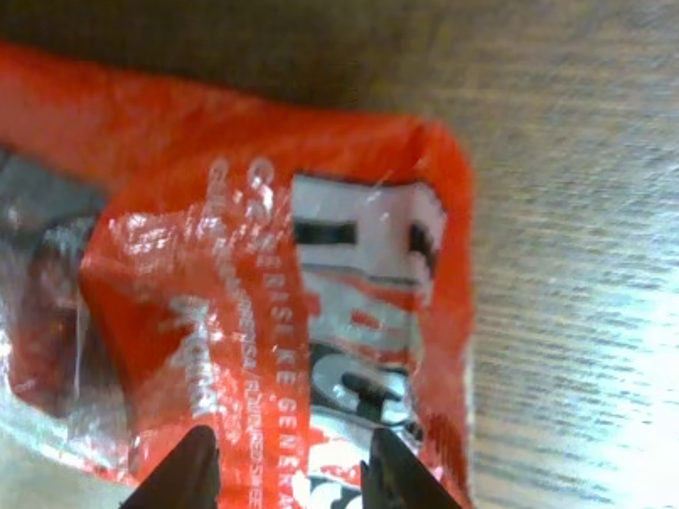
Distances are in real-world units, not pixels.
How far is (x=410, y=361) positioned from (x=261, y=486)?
0.038 metres

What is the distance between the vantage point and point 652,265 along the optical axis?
0.314ft

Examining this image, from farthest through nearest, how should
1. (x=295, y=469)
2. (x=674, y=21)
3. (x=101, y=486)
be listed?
(x=101, y=486) → (x=295, y=469) → (x=674, y=21)

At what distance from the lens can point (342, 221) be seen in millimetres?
84

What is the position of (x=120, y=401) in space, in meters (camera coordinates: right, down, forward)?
(-0.041, 0.028, 0.099)

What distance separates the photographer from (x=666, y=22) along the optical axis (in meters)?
0.079

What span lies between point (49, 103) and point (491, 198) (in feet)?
0.263

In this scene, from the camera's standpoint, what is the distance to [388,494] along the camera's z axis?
0.246 ft

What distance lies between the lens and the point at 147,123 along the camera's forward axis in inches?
3.66

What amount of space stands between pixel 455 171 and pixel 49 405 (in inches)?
3.42

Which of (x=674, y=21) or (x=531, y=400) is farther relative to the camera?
(x=531, y=400)

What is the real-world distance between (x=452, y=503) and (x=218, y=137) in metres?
0.063

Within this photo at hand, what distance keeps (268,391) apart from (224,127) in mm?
46

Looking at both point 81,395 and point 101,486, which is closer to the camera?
point 81,395

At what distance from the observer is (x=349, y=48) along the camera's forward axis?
0.090 m

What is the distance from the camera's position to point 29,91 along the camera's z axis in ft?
0.308

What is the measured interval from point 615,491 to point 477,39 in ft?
0.321

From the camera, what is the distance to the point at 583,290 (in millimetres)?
101

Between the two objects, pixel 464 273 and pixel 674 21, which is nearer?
pixel 674 21

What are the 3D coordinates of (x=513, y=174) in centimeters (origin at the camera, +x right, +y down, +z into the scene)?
(2.9, -1.3, 9.4)

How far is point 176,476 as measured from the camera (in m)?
0.072

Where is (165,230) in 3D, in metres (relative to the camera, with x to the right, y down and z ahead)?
(-0.029, -0.004, 0.089)

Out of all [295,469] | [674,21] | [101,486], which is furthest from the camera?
[101,486]
